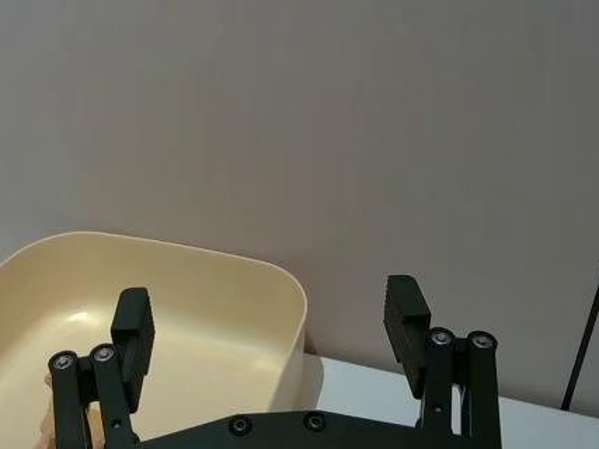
far object the spot at (x=498, y=56) vs the spot at (x=441, y=225) ... The spot at (x=441, y=225)
range to the spot at (x=237, y=254) ... 0.435 metres
Euclidean distance the spot at (x=441, y=225) to the spot at (x=131, y=350) ... 0.263 metres
the spot at (x=46, y=225)/the spot at (x=410, y=83) farther from lens ... The spot at (x=46, y=225)
sensor-to-spot at (x=413, y=247) distance ... 0.389 metres
estimated depth of the spot at (x=131, y=350) ... 0.155 metres
direct distance the spot at (x=46, y=225)–the spot at (x=498, y=56) ... 0.388 metres
